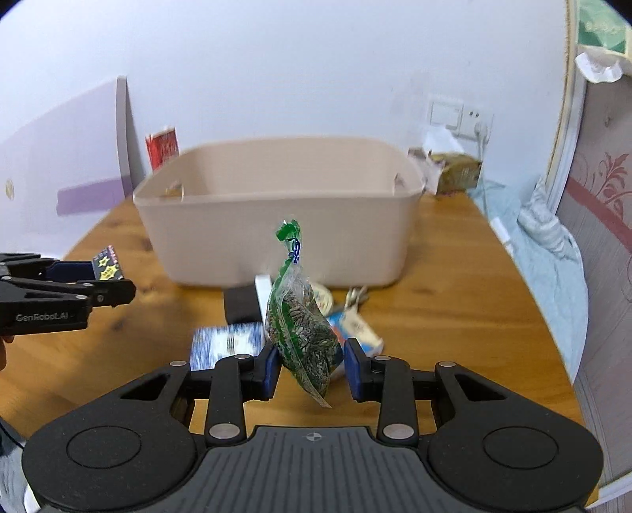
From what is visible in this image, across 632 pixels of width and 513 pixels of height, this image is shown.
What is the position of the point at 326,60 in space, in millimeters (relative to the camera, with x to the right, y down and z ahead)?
(25, -485, 531)

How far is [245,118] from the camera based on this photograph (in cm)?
63.7

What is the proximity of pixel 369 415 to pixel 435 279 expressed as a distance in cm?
19.0

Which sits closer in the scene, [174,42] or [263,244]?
[263,244]

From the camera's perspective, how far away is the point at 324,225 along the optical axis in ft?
0.811

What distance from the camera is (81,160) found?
618 mm

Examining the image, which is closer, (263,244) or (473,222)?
(263,244)

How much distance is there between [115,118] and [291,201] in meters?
0.709

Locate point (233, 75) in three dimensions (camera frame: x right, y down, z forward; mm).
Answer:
(-197, -480, 564)

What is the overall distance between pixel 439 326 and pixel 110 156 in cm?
85.5

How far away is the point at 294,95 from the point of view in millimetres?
593

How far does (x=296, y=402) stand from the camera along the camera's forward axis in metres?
0.219

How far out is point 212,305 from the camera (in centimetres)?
30.0

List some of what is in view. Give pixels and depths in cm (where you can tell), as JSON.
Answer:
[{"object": "dark box", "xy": [241, 302], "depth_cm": 26.2}, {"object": "bin", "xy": [277, 221]}, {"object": "blue-white packet", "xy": [227, 341], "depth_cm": 23.8}, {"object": "black box", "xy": [108, 263], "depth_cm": 19.0}]

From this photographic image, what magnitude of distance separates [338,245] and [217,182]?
0.259 meters

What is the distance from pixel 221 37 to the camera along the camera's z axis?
494 millimetres

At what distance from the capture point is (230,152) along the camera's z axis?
39.2cm

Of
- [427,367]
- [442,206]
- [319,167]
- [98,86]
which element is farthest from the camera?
[98,86]
